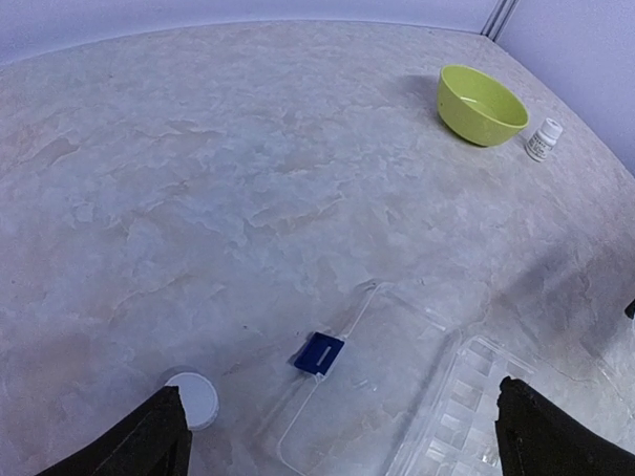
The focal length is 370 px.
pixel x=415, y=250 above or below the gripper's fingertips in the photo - above
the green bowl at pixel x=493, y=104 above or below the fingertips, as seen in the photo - above
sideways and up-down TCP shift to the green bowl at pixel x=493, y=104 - right by 19.2 centimeters, then up by 3.9 centimeters
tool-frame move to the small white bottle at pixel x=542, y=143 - right by 24.8 centimeters, then up by 0.3 centimeters, then forward by 33.4 centimeters
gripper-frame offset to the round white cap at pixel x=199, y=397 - left by 6.9 centimeters, then down by 6.2 centimeters, then forward by 4.6 centimeters
